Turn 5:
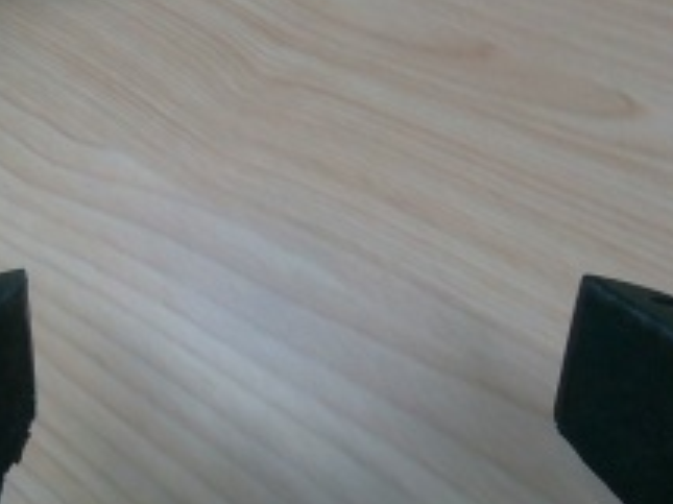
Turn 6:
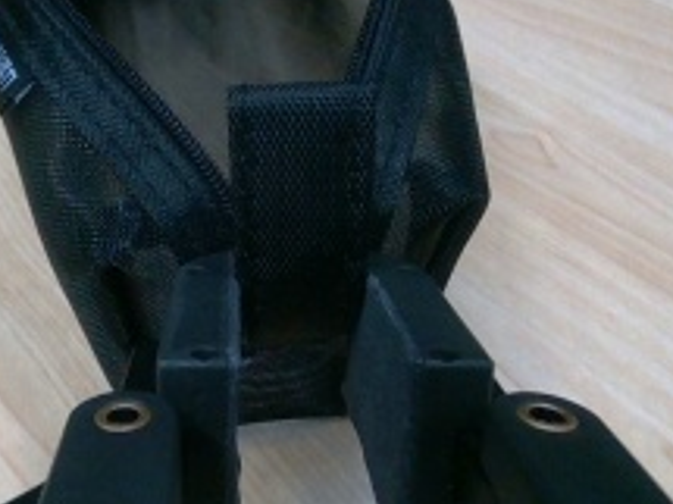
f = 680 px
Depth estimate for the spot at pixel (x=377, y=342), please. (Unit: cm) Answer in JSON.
{"answer_cm": 8.8}
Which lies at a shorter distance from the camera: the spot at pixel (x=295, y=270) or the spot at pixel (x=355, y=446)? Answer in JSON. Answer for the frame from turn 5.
{"answer": "spot at pixel (x=355, y=446)"}
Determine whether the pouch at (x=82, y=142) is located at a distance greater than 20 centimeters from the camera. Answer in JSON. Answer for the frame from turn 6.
{"answer": false}
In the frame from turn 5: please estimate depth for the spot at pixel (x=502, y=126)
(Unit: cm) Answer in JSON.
{"answer_cm": 19.2}
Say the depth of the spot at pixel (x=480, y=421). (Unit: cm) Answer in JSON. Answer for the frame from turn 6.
{"answer_cm": 7.7}
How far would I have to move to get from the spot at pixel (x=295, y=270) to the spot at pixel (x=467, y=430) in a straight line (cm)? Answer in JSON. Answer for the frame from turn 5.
{"answer_cm": 5.2}
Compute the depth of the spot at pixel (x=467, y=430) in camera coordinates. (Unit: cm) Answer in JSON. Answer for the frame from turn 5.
{"answer_cm": 13.9}
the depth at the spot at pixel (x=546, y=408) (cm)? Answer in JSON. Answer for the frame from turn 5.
{"answer_cm": 14.3}
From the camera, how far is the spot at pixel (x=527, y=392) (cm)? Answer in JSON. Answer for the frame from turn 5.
{"answer_cm": 14.5}
